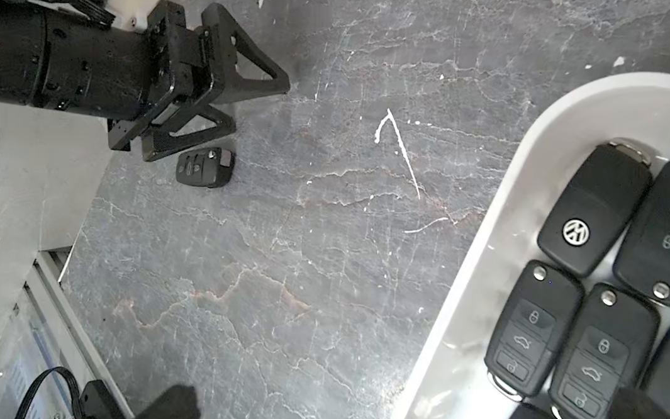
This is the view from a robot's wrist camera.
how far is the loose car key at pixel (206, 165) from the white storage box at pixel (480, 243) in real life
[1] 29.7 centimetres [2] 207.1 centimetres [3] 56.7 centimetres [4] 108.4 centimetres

[1] 29.7 centimetres

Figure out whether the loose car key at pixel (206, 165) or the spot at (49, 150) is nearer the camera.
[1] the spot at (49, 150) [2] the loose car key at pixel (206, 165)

[2] the loose car key at pixel (206, 165)

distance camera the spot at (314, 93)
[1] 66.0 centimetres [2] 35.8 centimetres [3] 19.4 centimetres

[2] 35.8 centimetres

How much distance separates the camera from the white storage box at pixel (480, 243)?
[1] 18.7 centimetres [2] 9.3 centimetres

[1] 18.7 centimetres

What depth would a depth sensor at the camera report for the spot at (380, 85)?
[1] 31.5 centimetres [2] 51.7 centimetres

[1] 31.5 centimetres

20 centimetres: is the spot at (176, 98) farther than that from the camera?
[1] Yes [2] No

[1] Yes

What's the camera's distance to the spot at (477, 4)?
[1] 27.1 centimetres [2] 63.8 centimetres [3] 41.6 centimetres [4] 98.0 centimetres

[1] 27.1 centimetres

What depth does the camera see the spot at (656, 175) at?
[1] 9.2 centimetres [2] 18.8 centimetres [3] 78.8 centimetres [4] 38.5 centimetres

[2] 18.8 centimetres

